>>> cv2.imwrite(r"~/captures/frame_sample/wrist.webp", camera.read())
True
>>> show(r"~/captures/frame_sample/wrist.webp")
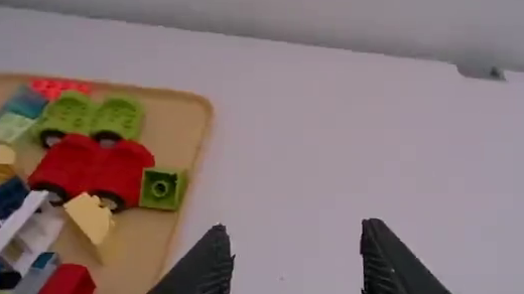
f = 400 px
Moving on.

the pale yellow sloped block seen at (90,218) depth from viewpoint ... 30.0 cm
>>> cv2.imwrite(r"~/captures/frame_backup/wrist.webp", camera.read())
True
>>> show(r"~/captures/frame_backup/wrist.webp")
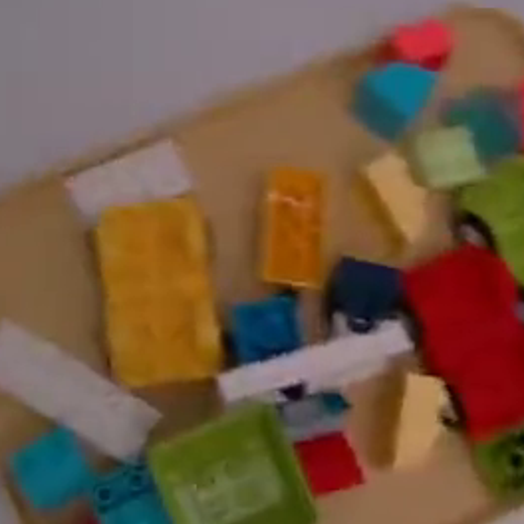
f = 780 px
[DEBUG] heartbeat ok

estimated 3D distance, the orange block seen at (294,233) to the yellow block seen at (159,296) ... 8.1 cm
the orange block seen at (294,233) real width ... 3.6 cm
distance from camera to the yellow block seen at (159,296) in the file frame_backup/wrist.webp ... 39.2 cm
